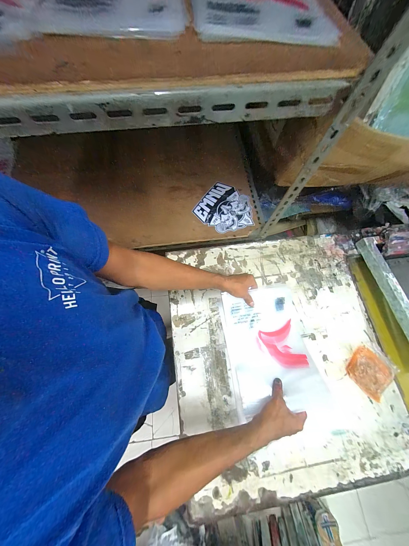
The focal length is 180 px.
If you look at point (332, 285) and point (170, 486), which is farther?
point (332, 285)

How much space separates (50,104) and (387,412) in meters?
0.974

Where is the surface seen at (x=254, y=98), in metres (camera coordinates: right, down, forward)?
(0.071, -0.250, 0.252)

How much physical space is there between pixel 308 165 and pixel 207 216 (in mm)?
334

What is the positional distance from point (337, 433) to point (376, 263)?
52.3cm

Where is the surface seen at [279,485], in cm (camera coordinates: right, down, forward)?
(18.7, 53.1, 43.9)

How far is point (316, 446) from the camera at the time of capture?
46.2 cm

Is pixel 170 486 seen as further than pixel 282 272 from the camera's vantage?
No

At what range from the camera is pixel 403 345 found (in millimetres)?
583

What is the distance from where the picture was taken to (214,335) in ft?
1.802

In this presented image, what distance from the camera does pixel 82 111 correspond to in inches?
9.38

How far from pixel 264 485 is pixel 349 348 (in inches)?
16.94

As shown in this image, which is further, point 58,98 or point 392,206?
point 392,206

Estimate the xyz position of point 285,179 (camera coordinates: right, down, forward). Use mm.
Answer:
(269, -312, 587)

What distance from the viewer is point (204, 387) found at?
50.7cm

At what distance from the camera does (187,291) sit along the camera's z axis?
589 mm

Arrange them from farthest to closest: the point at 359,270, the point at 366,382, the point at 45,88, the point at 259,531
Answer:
the point at 259,531 > the point at 359,270 > the point at 366,382 > the point at 45,88

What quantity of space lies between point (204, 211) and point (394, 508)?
203.6 cm

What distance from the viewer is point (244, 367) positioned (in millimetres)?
484

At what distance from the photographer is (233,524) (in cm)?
93.9

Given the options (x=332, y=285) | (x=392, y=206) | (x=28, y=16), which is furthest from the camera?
(x=392, y=206)

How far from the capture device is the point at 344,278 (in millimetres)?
613

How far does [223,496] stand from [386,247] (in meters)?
0.870
